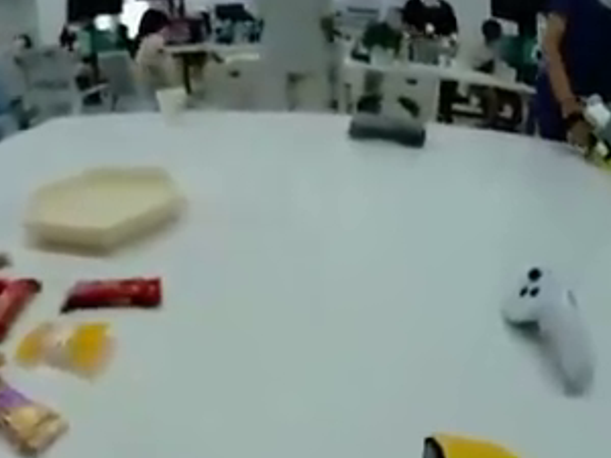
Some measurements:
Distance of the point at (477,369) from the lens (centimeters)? 31.4 cm
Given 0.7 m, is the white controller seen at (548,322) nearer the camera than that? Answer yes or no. Yes
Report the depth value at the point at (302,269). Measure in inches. 17.0 in
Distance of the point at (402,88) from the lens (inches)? 107.8 in
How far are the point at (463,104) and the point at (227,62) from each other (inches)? 87.3 in
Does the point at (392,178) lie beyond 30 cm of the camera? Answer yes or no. Yes
